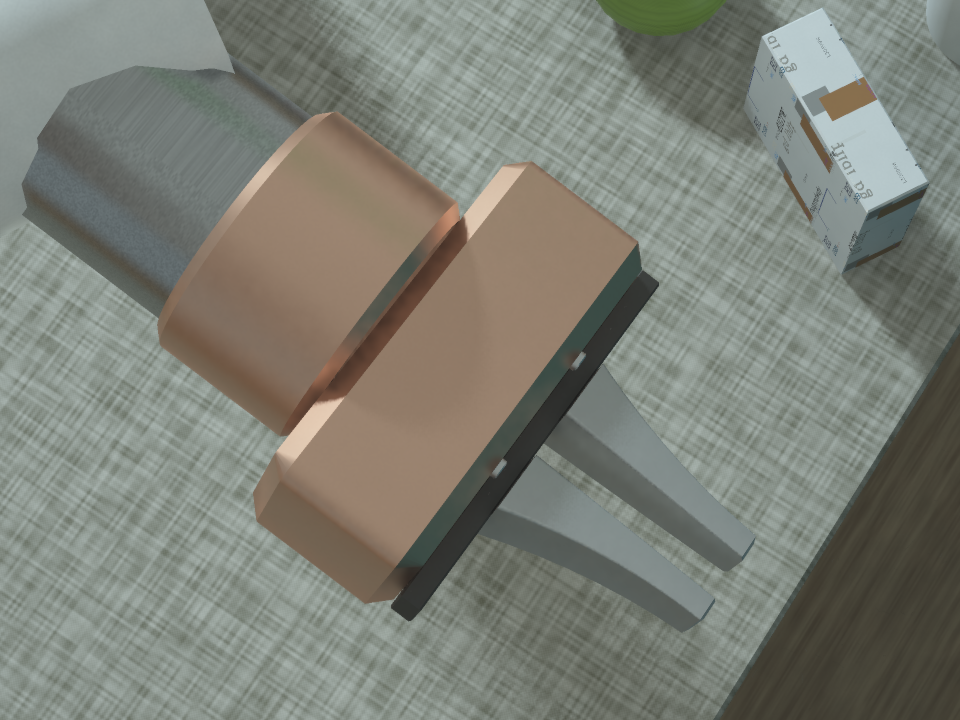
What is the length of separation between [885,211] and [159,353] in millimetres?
295

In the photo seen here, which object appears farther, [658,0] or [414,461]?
[658,0]

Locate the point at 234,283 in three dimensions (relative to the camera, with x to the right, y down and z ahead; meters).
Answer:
(-0.055, -0.017, 0.533)

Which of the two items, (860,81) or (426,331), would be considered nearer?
(426,331)

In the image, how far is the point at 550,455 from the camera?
0.947 m

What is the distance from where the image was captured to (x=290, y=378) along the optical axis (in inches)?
21.17

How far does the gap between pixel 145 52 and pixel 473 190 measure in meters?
0.448

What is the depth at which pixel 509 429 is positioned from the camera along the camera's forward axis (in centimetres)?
54.5

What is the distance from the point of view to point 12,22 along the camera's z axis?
52.8cm

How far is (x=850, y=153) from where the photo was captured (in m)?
0.907

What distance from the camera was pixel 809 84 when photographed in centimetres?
91.6

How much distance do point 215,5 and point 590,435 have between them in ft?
1.631

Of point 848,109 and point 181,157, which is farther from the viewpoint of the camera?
point 848,109

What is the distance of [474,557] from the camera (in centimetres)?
93.4

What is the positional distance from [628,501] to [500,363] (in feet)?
0.174

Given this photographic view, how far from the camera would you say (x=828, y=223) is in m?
0.952

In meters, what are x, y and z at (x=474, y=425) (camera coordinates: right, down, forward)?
(-0.001, 0.015, 0.541)
